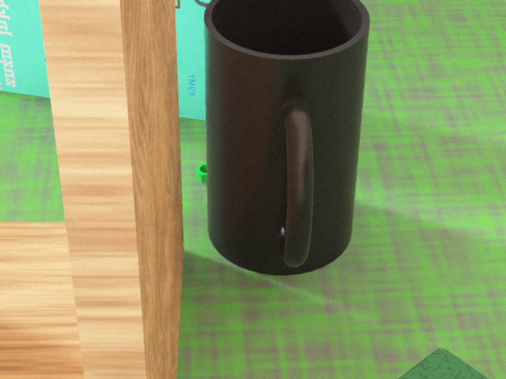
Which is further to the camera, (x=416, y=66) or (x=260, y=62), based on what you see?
(x=416, y=66)

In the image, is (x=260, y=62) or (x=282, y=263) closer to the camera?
(x=260, y=62)

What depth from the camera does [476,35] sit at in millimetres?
651

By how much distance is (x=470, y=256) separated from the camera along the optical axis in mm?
495

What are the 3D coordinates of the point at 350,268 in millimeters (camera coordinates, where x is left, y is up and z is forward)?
(-43, -35, 488)

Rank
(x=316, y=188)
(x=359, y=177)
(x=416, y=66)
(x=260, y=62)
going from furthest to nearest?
(x=416, y=66)
(x=359, y=177)
(x=316, y=188)
(x=260, y=62)

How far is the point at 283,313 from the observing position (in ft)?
1.526

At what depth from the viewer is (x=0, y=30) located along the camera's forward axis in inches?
22.56

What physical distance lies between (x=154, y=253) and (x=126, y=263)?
5.2 cm

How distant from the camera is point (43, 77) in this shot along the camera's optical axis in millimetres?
585

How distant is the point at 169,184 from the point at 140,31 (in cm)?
12.4

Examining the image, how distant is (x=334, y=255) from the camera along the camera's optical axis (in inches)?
19.27

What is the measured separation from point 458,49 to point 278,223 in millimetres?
225

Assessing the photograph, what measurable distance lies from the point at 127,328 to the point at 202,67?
0.292m

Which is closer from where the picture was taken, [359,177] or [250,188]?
[250,188]

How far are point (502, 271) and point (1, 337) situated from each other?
0.712ft

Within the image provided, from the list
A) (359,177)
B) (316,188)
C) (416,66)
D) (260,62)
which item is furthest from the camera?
(416,66)

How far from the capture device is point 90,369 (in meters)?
0.291

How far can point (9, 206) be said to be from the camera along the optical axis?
1.706 ft

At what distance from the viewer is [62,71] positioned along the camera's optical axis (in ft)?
0.769

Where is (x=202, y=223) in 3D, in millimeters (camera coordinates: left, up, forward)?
(23, -16, 512)

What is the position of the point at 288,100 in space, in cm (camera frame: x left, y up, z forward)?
(-1.3, 3.4, 42.2)

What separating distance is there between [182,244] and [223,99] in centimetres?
7.3
